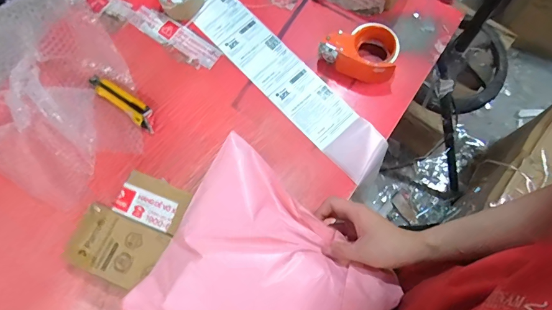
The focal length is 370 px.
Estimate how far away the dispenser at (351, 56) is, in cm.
69.7
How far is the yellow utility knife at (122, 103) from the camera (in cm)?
70.0
